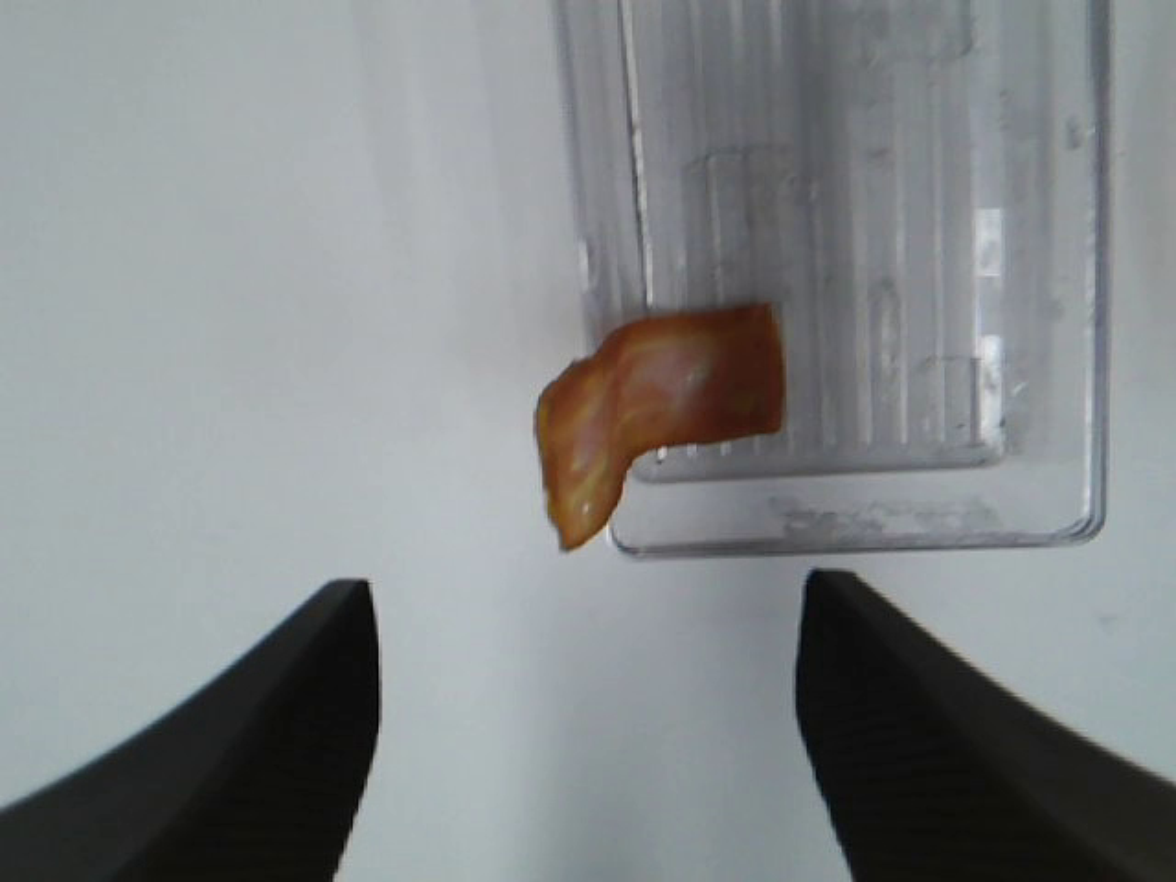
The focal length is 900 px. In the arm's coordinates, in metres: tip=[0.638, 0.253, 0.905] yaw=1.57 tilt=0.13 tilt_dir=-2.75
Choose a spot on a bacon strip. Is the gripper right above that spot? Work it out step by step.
Bacon strip: pixel (695, 377)
Going straight down, the gripper lands at: (598, 423)
Offset right in the image ≈ 0.030 m
Offset up in the image ≈ -0.001 m
Image right, in the arm's axes = (cos(yaw), sin(yaw)) = (cos(1.57), sin(1.57)) = (0.001, 1.000)
Image up, in the arm's axes = (-sin(yaw), cos(yaw)) = (-1.000, 0.001)
Move = offset right × image right + offset up × image up = 0.030 × (0.001, 1.000) + (-0.001) × (-1.000, 0.001) = (0.001, 0.030) m
New position = tip + move = (0.638, 0.253) + (0.001, 0.030) = (0.639, 0.283) m
Length of the move = √(0.001² + 0.030²) = 0.030 m
Lined up (within 0.02 m)? 0.030 ≥ 0.02, so no
